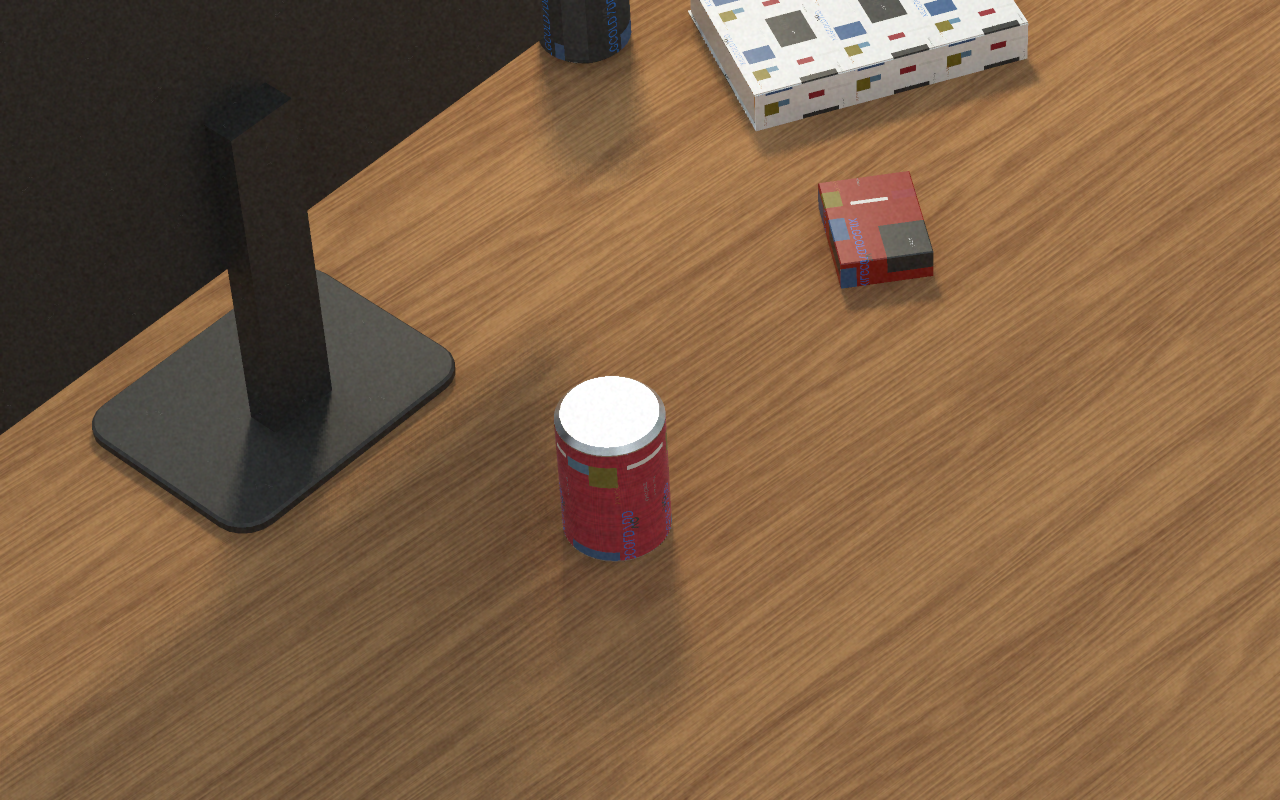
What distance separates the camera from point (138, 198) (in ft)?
8.846

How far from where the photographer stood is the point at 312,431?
9.476ft

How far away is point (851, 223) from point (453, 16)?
0.336 meters

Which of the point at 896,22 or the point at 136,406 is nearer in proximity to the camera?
the point at 136,406

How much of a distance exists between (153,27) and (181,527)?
0.387m

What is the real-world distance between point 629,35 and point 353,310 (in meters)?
0.354

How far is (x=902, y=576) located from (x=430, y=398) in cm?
36.8

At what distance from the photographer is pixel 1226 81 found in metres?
3.119

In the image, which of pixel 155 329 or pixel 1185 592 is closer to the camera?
pixel 1185 592

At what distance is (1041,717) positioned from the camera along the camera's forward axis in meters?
2.688

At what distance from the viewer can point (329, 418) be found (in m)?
2.897

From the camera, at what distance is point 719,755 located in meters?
2.678

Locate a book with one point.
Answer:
(850, 49)

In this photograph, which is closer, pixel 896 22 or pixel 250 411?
pixel 250 411

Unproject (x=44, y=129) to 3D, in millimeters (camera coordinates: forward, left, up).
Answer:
(2594, 371, 168)

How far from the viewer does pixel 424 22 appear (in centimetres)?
284.3

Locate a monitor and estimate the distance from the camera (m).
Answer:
[206, 186], 2.744 m

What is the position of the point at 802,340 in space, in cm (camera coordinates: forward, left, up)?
(294.4, -11.5, 4.2)

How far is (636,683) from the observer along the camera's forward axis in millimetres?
2725
